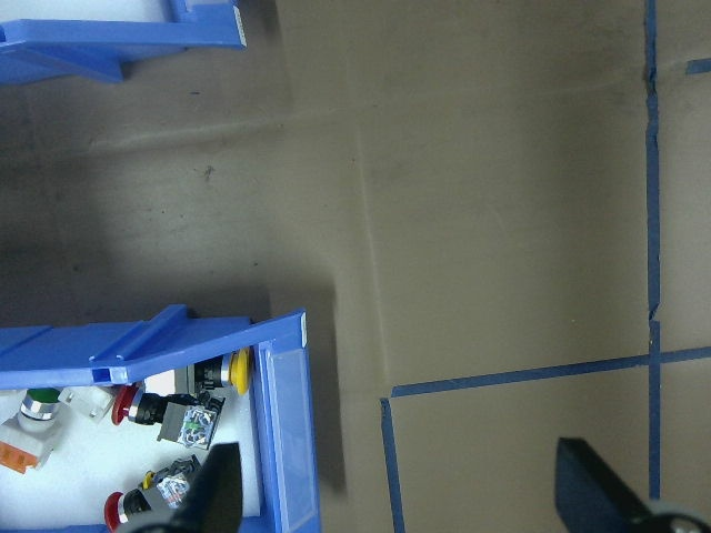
depth to the spot at x=480, y=174: 41.6 centimeters
the spot at x=647, y=248 observed depth: 43.0 centimeters
point-to-point distance the spot at x=507, y=130–the spot at x=277, y=355: 25.1 centimeters
depth at the spot at x=268, y=295: 43.6 centimeters
